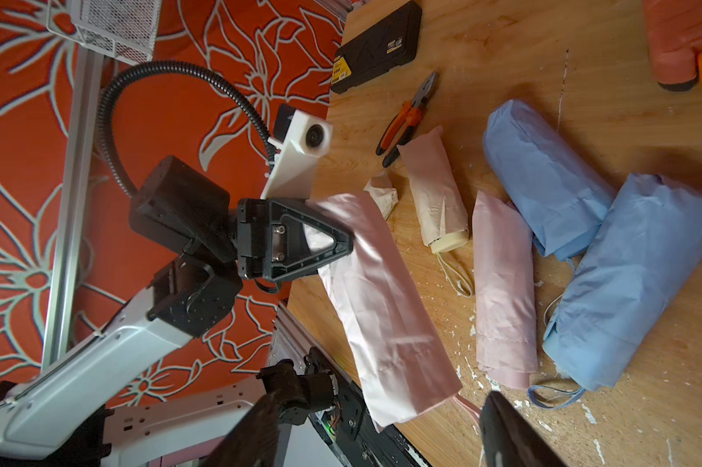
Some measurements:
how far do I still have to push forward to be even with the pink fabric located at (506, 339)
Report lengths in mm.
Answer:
166 mm
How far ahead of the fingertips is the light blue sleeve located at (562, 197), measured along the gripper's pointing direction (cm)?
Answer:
21 cm
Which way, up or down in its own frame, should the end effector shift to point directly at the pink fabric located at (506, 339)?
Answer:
down
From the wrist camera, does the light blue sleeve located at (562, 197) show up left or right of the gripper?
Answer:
right
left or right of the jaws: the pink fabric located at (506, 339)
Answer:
right
